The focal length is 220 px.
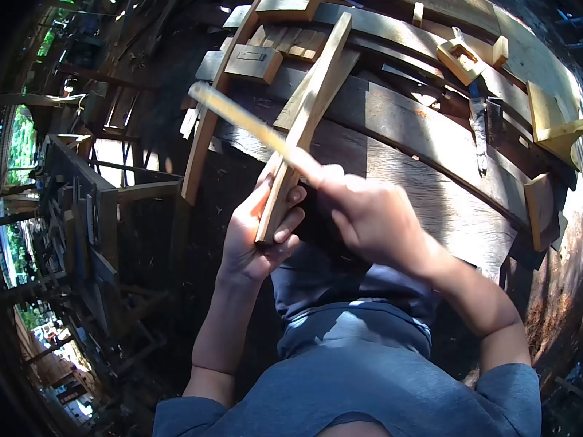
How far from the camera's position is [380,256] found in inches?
7.91

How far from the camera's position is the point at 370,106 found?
315 mm

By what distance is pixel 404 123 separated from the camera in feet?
0.996

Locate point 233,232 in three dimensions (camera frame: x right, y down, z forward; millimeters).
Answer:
(-63, 15, 235)

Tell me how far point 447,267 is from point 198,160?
44.1cm

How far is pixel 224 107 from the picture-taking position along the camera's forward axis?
0.213m

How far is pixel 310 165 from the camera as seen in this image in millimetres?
215

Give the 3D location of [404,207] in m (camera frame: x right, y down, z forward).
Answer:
(0.114, -0.011, 0.206)

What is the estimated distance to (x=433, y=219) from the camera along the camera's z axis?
0.319 m

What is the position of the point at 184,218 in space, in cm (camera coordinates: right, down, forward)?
(-63.6, 0.0, 122.3)

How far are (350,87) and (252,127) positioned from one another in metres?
0.217

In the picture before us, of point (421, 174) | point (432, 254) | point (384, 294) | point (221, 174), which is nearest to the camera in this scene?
point (432, 254)

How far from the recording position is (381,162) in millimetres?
333

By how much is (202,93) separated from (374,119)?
0.259 meters

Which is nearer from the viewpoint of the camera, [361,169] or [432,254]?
[432,254]

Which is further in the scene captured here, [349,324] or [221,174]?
[221,174]

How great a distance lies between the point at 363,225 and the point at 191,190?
0.355 metres

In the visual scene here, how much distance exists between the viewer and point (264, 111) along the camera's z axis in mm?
381

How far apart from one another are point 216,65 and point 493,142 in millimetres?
589

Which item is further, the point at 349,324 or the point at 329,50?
the point at 349,324

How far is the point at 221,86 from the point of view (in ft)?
1.199

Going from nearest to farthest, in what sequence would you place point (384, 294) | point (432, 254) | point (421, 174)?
point (432, 254) < point (421, 174) < point (384, 294)

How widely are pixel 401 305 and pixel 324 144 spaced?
0.315 metres
